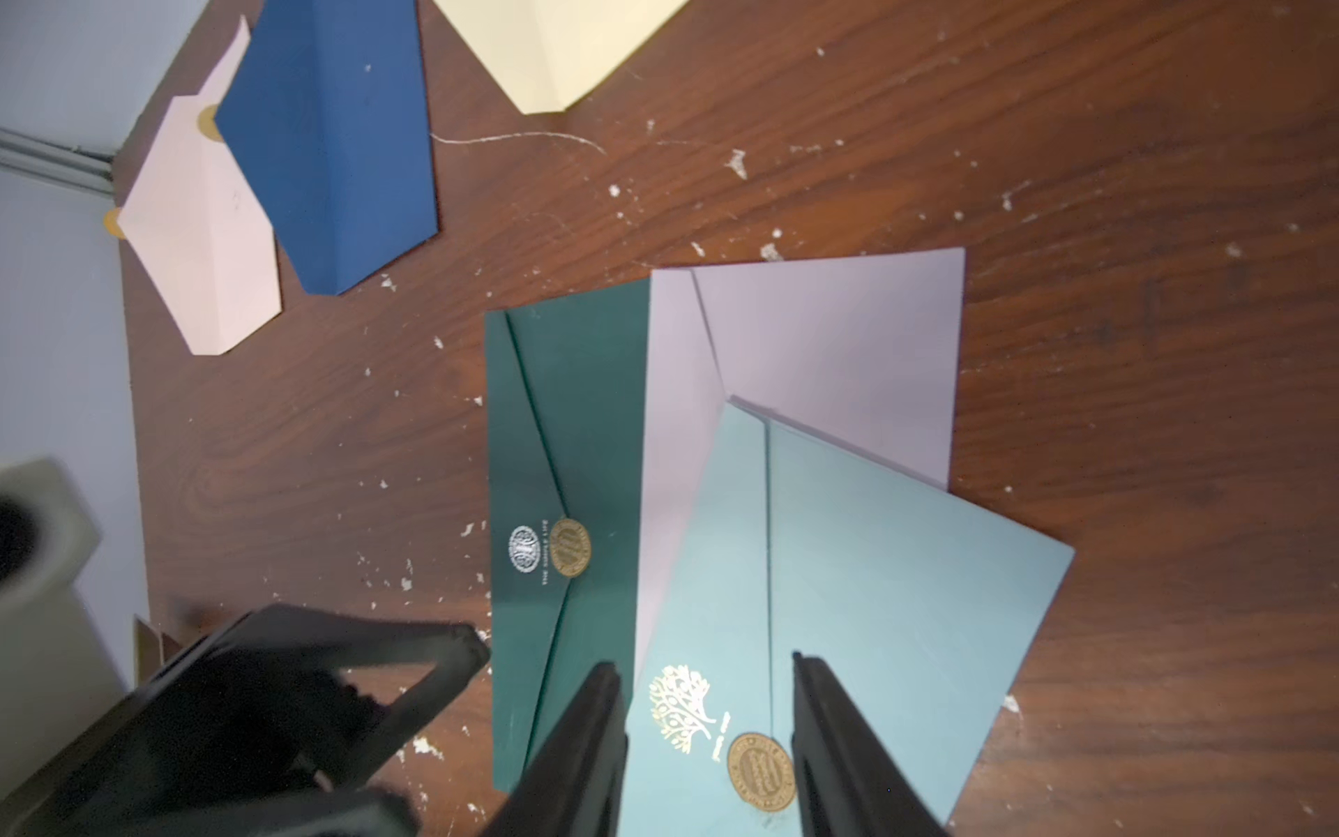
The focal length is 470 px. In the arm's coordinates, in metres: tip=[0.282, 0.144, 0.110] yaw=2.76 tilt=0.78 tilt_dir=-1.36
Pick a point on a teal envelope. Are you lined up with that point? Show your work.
Teal envelope: pixel (834, 562)
Going straight down, the gripper lands at: (804, 605)
Gap right in the picture: about 0.011 m
Gap up in the picture: about 0.014 m
Picture right, in the arm's axes = (cos(yaw), sin(yaw)) = (cos(2.76), sin(2.76)) = (-0.928, 0.372)
Picture up, in the arm's axes = (-sin(yaw), cos(yaw)) = (-0.372, -0.928)
Move = gap right * picture right + gap up * picture up = 0.011 * (-0.928, 0.372) + 0.014 * (-0.372, -0.928) = (-0.015, -0.009) m
New position = tip + move = (0.282, 0.144) + (-0.015, -0.009) = (0.267, 0.135) m
Distance to move = sqrt((-0.015)^2 + (-0.009)^2) = 0.017 m
Lined up (within 0.02 m)? 0.017 < 0.02, so yes
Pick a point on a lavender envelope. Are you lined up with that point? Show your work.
Lavender envelope: pixel (825, 341)
Going straight down, the gripper lands at: (804, 605)
Gap right in the picture: about 0.012 m
Gap up in the picture: about 0.089 m
Picture right, in the arm's axes = (cos(yaw), sin(yaw)) = (cos(2.76), sin(2.76)) = (-0.928, 0.372)
Picture up, in the arm's axes = (-sin(yaw), cos(yaw)) = (-0.372, -0.928)
Move = gap right * picture right + gap up * picture up = 0.012 * (-0.928, 0.372) + 0.089 * (-0.372, -0.928) = (-0.044, -0.078) m
New position = tip + move = (0.282, 0.144) + (-0.044, -0.078) = (0.238, 0.066) m
Distance to move = sqrt((-0.044)^2 + (-0.078)^2) = 0.090 m
Lined up (within 0.02 m)? 0.090 >= 0.02, so no
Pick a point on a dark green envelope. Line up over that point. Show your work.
Dark green envelope: pixel (565, 350)
Going straight down, the gripper lands at: (804, 605)
Gap right in the picture: about -0.117 m
Gap up in the picture: about 0.103 m
Picture right, in the arm's axes = (cos(yaw), sin(yaw)) = (cos(2.76), sin(2.76)) = (-0.928, 0.372)
Picture up, in the arm's axes = (-sin(yaw), cos(yaw)) = (-0.372, -0.928)
Move = gap right * picture right + gap up * picture up = -0.117 * (-0.928, 0.372) + 0.103 * (-0.372, -0.928) = (0.070, -0.139) m
New position = tip + move = (0.282, 0.144) + (0.070, -0.139) = (0.352, 0.005) m
Distance to move = sqrt(0.070^2 + (-0.139)^2) = 0.156 m
Lined up before moving (within 0.02 m)? 0.156 >= 0.02, so no
